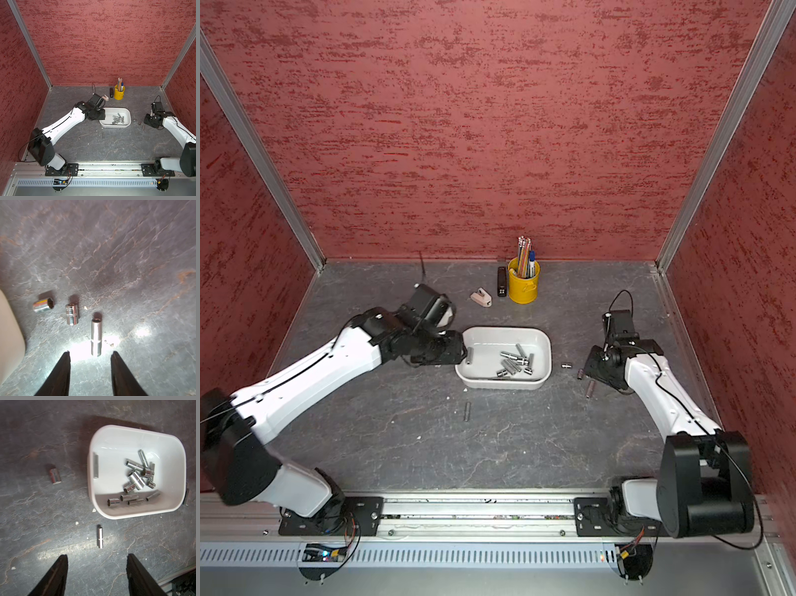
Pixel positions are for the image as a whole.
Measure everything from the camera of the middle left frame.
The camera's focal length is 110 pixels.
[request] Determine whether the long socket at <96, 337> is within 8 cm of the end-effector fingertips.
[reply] Yes.
